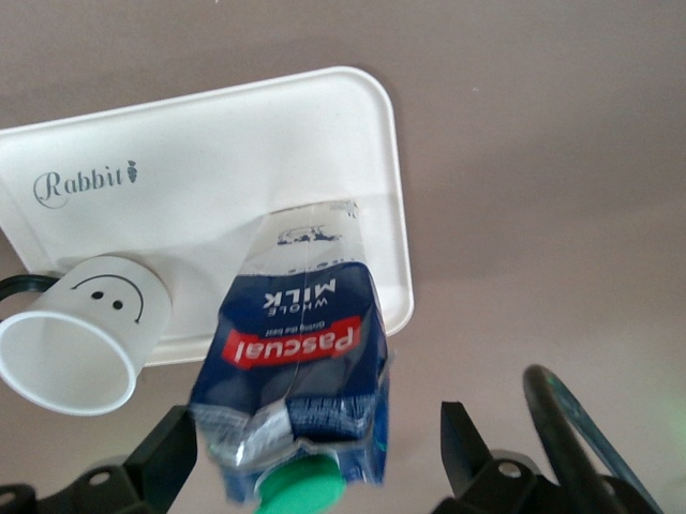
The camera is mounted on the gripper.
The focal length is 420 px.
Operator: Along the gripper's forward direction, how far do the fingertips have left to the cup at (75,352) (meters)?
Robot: 0.136 m.
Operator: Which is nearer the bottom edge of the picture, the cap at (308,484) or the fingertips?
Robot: The cap at (308,484).
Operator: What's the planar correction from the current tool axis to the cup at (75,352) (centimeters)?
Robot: 18.5 cm to the left and 2.5 cm down.
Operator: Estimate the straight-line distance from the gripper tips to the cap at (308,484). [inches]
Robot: 1.7 in.
